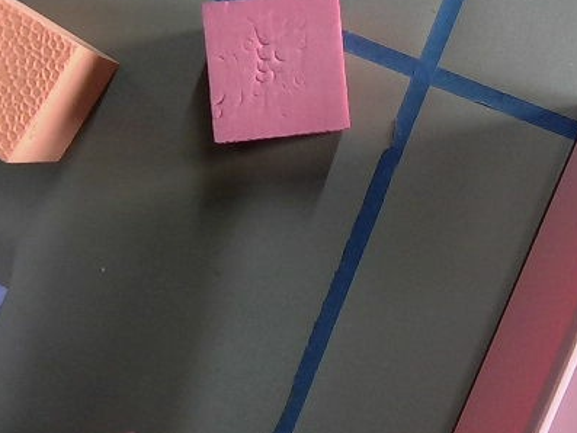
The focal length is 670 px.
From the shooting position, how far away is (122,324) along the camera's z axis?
36.7cm

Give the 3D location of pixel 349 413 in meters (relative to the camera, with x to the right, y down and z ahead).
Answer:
(0.033, 0.105, 0.368)

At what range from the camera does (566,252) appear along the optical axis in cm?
30.4

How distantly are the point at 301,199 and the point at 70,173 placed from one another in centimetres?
12.3

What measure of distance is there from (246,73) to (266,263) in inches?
4.35

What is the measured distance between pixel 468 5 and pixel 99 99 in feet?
0.66

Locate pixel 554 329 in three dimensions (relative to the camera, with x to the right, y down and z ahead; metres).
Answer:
(0.112, 0.048, 0.284)

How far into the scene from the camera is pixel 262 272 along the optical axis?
0.36 m

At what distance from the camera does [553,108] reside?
0.35 m

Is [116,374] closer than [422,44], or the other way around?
[422,44]

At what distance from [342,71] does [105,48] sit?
13.6 cm

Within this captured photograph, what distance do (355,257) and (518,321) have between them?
0.09 meters

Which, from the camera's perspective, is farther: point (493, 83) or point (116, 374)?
point (116, 374)

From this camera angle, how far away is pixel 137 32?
0.35 meters

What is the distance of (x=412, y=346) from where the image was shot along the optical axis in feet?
1.19

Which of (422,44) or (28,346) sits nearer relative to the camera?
(422,44)

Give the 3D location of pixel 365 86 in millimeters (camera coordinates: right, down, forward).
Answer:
(41, -69, 350)

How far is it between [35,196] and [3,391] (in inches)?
4.14

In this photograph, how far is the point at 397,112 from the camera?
35.0 centimetres

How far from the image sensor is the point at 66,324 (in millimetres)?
368

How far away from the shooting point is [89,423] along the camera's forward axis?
37.3cm
